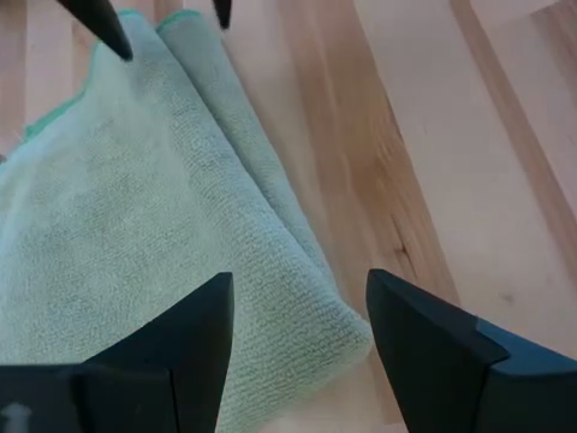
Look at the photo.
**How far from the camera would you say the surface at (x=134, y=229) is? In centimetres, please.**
17.7cm

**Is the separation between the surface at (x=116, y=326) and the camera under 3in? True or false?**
false

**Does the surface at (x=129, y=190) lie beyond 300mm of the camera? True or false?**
false

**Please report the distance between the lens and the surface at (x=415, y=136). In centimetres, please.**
16.4cm

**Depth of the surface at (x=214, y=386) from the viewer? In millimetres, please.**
82mm

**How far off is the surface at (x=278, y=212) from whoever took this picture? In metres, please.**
0.160m

